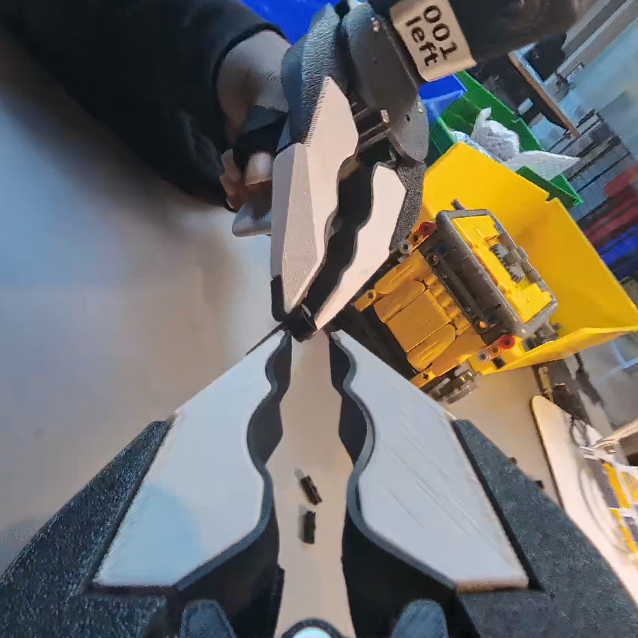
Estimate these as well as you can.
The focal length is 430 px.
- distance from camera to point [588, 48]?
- 535.7cm
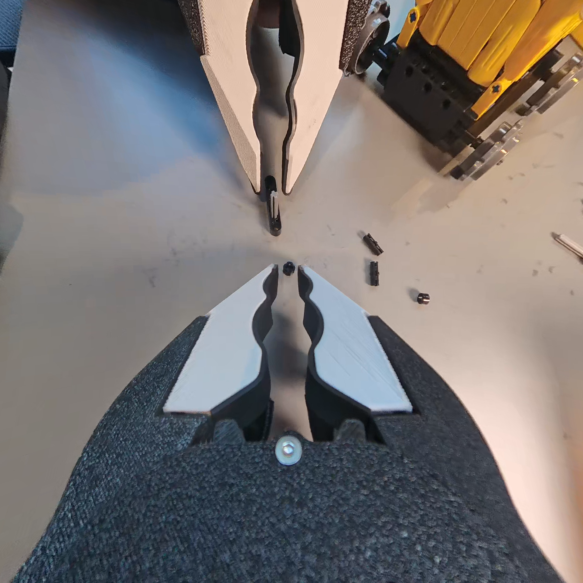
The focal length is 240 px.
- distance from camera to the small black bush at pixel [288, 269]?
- 15.7cm
